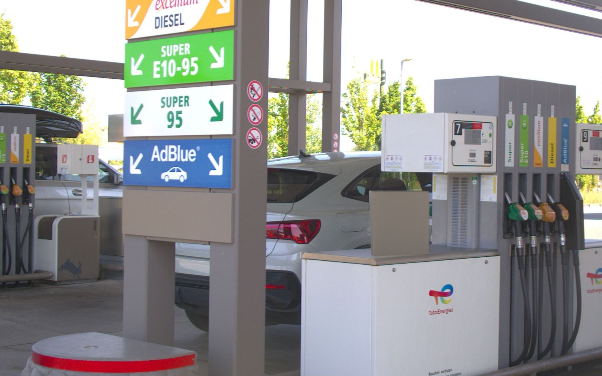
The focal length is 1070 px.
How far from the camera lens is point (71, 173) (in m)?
13.0

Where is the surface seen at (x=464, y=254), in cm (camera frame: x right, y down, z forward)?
(106, 45, 687)

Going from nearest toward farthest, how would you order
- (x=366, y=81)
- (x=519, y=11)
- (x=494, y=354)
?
(x=494, y=354)
(x=519, y=11)
(x=366, y=81)

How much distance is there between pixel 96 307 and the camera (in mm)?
10950

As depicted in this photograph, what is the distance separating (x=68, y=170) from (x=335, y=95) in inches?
172

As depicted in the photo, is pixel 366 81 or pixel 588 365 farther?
pixel 366 81

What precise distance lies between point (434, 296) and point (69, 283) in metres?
7.40

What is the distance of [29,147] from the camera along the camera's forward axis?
1224cm

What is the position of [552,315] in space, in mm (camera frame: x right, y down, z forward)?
(1692, 873, 7161)

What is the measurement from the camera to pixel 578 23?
8.31m

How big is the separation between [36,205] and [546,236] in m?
7.02

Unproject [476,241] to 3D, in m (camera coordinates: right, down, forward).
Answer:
(1.14, 0.36, 6.90)

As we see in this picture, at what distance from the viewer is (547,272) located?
7053 millimetres

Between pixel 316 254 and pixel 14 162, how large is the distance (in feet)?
18.3

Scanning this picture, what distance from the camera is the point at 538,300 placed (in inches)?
275

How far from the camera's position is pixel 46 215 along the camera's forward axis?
14.1 meters

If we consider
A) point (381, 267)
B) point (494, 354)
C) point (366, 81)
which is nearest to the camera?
point (381, 267)

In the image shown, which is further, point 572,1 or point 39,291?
point 39,291

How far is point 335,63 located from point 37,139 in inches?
198

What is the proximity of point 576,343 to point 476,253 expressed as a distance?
1047 millimetres

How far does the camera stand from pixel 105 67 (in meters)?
12.8

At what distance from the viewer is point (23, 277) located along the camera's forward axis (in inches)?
472

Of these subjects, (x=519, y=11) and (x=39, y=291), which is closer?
(x=519, y=11)
